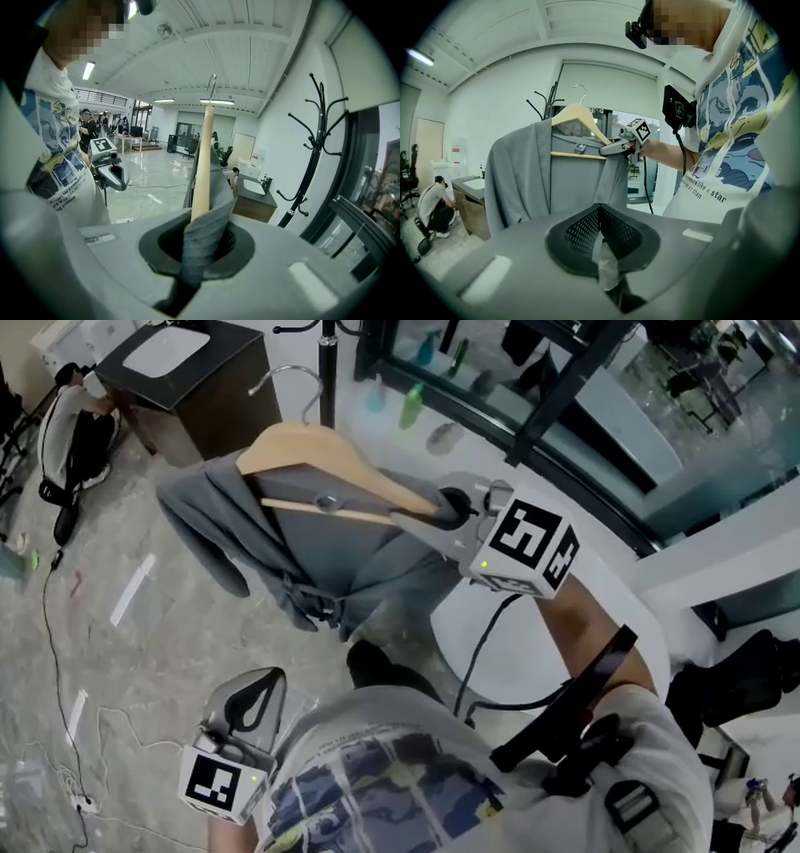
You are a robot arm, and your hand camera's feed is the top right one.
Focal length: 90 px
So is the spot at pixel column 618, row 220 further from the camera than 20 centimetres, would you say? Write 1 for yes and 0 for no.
0
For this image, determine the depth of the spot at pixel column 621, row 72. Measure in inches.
I'd say 43.4 inches.
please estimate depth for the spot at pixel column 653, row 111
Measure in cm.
Maybe 118.6 centimetres.
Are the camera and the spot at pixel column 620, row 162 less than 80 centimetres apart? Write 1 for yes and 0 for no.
1
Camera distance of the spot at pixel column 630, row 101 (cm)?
The depth is 114.3 centimetres.
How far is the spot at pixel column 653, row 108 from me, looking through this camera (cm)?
Depth: 118.4 centimetres.
